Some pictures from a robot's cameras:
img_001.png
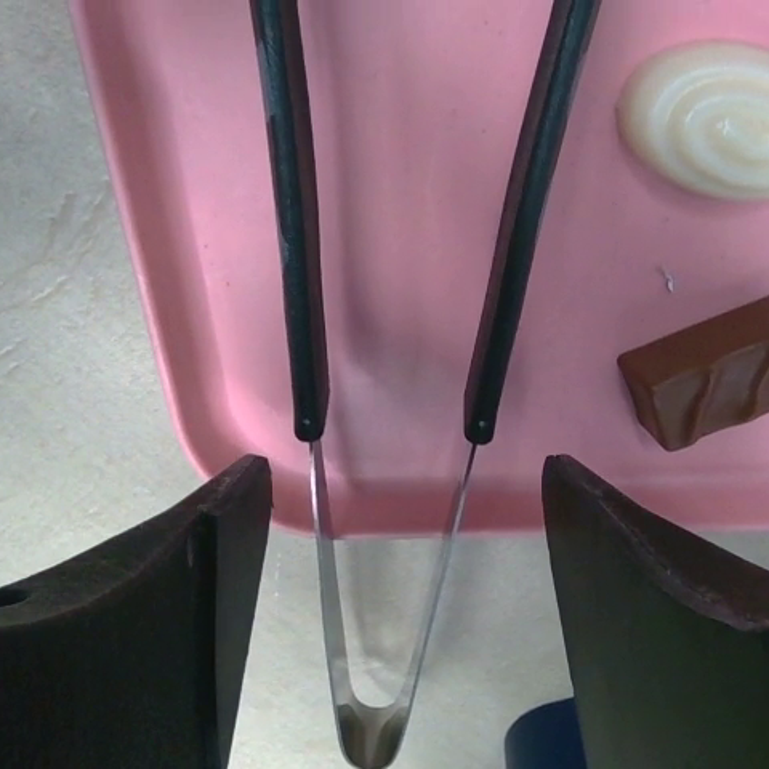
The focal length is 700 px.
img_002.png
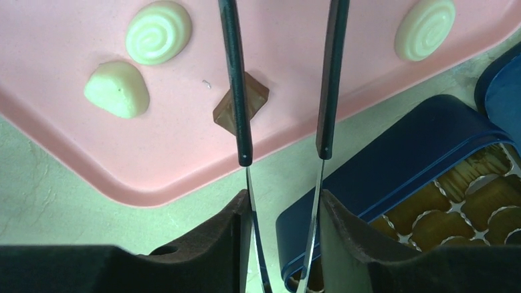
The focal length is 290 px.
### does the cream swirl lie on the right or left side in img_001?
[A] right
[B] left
A

